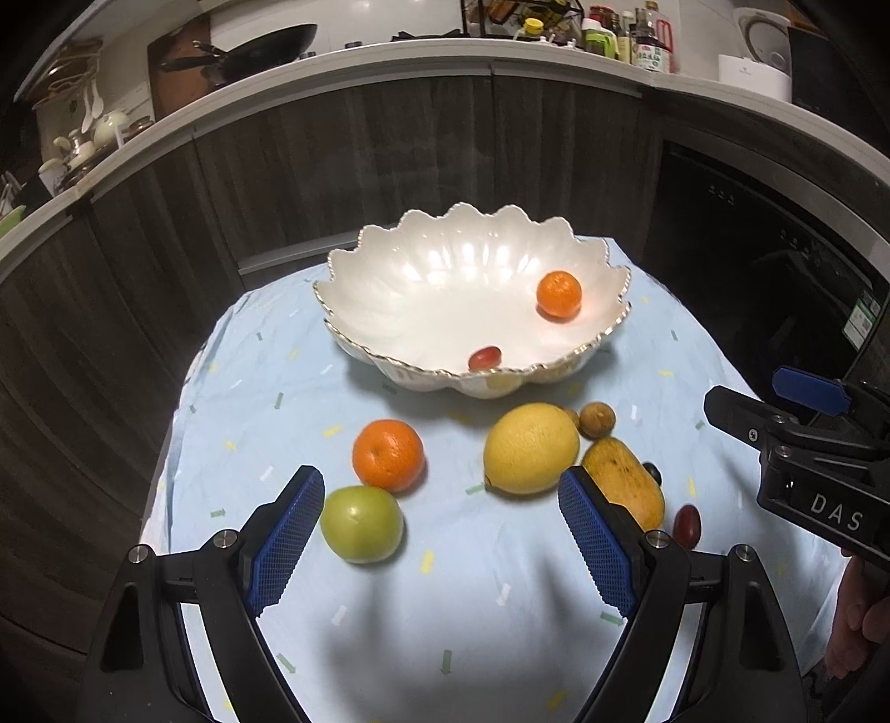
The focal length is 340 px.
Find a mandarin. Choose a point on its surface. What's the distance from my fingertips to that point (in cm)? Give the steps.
Where the fingertips would meet: pixel (440, 468), depth ~ 13.1 cm
Mandarin: pixel (387, 450), depth ~ 19.9 cm
Ahead = object depth - fingertip depth = 19.9 - 13.1 = 6.8 cm
Right of the fingertips ~ -3.2 cm
Down from the fingertips ~ 0.8 cm
Distance = sqrt(ahead**2 + right**2 + down**2) = sqrt(6.8**2 + (-3.2)**2 + 0.8**2) = 7.6 cm
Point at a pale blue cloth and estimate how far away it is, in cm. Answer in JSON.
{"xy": [273, 400], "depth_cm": 27.2}
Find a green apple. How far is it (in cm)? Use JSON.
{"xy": [362, 523], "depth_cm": 16.2}
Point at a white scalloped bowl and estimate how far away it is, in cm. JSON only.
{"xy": [424, 292], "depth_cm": 36.6}
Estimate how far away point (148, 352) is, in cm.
69.4
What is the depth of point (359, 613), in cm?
15.8
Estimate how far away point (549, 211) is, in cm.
66.7
